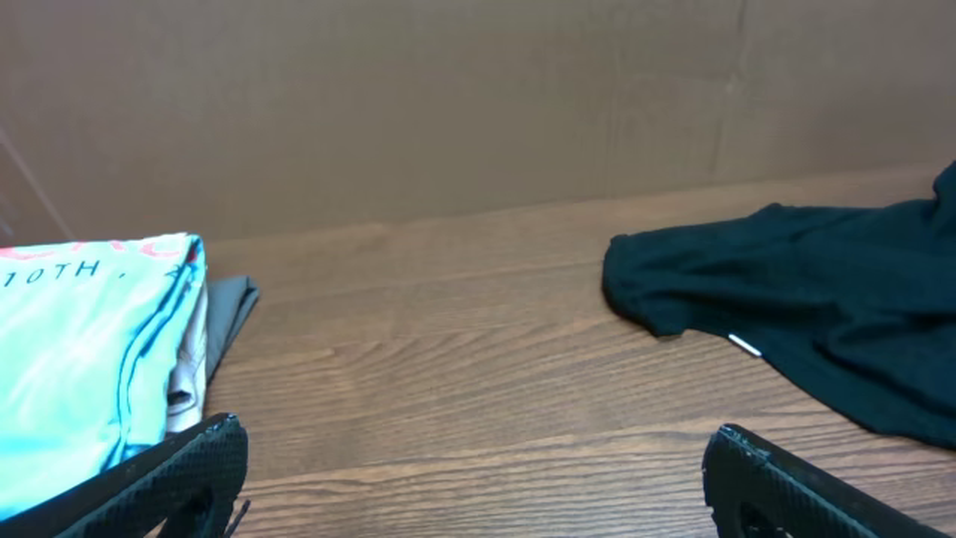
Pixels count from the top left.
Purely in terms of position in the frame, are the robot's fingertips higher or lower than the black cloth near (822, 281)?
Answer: In the frame, the robot's fingertips appear lower than the black cloth near (822, 281).
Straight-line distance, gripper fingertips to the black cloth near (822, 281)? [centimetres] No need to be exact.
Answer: Around 43 centimetres to the black cloth near (822, 281).
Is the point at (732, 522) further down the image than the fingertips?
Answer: Yes.
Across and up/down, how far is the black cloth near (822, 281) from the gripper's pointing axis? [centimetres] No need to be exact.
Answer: Shift 29 centimetres right and 12 centimetres down.
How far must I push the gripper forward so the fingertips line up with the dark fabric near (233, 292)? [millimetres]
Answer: Still 314 millimetres.
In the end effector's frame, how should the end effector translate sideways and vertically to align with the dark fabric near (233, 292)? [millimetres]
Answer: The gripper should go 224 millimetres left and 138 millimetres down.
